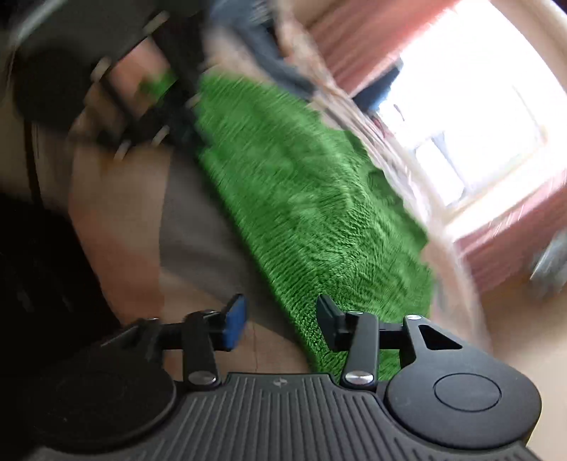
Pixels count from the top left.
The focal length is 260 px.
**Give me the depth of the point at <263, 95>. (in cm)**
Its depth is about 28.6 cm.

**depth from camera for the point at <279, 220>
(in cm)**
Estimated at 19.5 cm.

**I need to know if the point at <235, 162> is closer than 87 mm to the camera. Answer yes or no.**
No

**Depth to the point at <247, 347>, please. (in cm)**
The point at <247, 347> sits about 14.6 cm away.

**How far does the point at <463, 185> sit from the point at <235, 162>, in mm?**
I get 2904 mm.

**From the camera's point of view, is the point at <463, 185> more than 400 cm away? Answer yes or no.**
No

